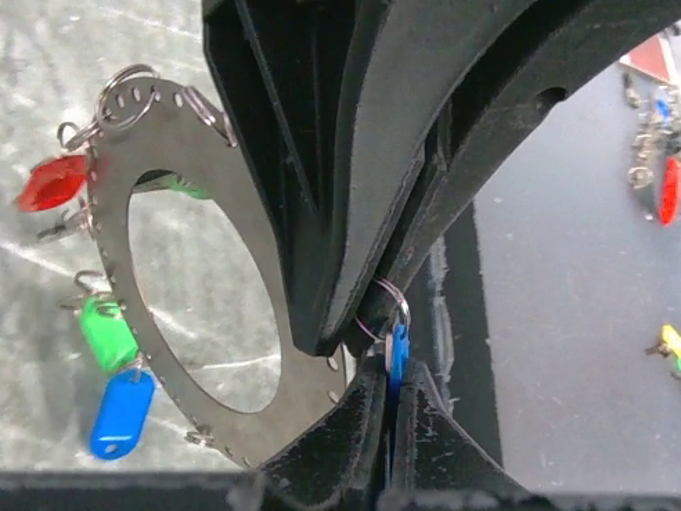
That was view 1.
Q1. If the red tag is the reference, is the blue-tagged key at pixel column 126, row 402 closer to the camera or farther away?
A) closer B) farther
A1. A

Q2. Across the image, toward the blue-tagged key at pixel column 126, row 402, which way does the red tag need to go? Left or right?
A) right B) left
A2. B

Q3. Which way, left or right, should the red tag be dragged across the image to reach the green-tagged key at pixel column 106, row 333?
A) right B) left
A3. B

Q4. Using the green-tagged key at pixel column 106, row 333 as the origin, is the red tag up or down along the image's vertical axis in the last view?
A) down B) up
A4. B

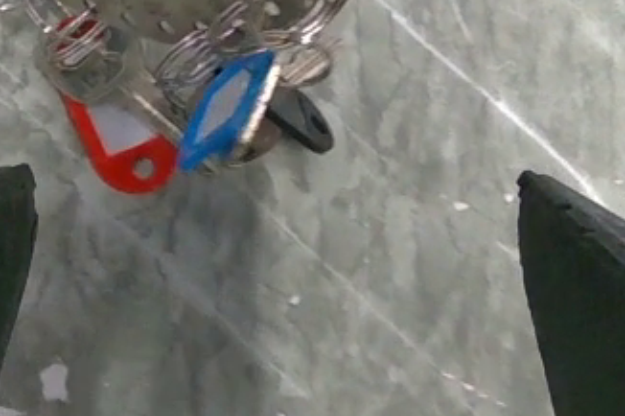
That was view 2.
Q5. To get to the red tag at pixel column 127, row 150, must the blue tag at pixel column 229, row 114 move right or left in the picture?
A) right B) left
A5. B

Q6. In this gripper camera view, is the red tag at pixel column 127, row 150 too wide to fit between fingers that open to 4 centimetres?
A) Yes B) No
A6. B

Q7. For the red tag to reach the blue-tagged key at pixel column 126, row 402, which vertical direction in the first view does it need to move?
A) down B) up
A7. A

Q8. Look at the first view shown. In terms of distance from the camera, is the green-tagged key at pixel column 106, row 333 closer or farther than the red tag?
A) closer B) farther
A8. A

